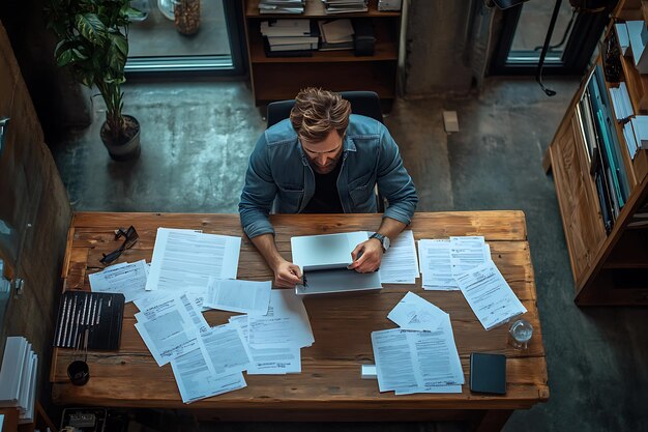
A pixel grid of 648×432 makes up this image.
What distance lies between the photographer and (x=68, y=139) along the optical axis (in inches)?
159

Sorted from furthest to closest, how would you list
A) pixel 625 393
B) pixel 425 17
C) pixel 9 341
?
pixel 425 17
pixel 625 393
pixel 9 341

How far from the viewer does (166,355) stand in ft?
7.72

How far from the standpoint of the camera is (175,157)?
3957mm

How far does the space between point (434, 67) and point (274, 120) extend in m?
1.62

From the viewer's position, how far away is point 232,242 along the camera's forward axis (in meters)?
2.61

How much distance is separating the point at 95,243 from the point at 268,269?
67 centimetres

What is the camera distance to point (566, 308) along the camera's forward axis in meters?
3.40

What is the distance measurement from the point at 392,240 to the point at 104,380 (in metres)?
1.15

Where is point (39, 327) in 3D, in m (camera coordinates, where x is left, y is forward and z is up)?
(1.07, 2.55, -0.42)

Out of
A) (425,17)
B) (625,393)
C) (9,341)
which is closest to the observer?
(9,341)

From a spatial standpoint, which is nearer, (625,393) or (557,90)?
(625,393)

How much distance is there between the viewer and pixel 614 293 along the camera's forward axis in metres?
3.36

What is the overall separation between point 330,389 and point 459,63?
2.40 meters

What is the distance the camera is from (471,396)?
228cm

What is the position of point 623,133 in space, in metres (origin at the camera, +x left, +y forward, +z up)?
(-1.24, 2.80, 0.34)

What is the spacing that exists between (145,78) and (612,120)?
9.15ft

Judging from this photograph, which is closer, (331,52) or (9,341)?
(9,341)

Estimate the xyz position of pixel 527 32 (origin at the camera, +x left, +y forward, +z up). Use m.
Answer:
(-1.26, 4.20, 1.13)

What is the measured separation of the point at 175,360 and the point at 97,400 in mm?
283

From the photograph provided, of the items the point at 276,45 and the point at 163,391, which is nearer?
the point at 163,391

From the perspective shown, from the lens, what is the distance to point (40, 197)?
8.77ft

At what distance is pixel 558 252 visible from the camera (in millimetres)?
3584
